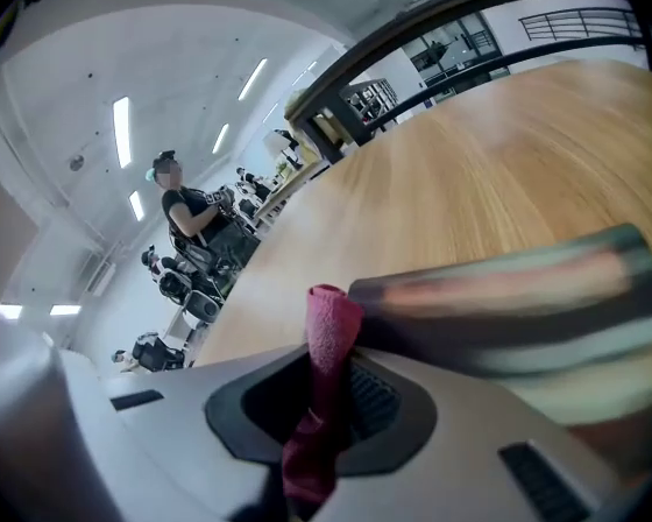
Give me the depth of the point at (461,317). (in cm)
9.1 cm.
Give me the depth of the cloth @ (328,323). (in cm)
9.7 cm.
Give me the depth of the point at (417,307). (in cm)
11.7 cm.
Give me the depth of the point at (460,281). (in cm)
10.5 cm.
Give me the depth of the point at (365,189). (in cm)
28.6 cm.
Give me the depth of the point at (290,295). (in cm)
24.3 cm.
